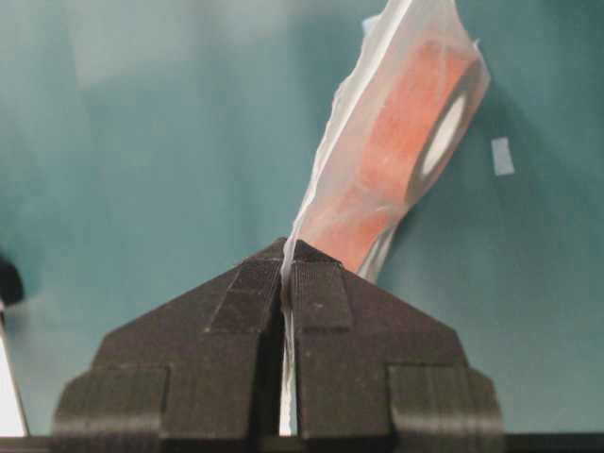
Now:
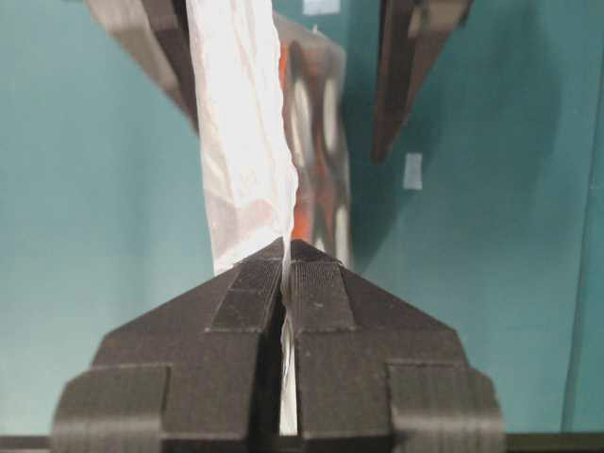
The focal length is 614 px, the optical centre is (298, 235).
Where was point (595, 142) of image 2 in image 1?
out of view
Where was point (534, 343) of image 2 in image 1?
out of view
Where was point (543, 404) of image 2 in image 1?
out of view
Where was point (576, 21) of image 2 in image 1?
out of view
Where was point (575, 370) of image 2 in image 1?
out of view
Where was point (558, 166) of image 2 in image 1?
out of view
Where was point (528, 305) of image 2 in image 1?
out of view
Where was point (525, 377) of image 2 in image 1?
out of view
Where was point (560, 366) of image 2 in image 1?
out of view
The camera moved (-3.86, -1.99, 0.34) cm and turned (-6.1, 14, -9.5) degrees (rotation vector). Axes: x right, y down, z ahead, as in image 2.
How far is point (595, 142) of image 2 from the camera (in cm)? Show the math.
In image 1: out of view, so can't triangulate
Depth ≈ 24.1 cm
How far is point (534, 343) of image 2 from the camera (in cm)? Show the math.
In image 1: out of view, so can't triangulate
Depth ≈ 26.4 cm
